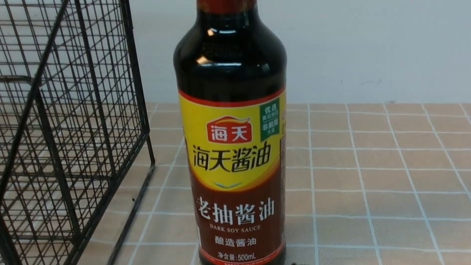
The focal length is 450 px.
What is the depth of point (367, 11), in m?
0.552
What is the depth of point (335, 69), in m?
0.600
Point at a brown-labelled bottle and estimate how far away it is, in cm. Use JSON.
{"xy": [229, 57], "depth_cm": 23.6}
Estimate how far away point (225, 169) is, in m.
0.269
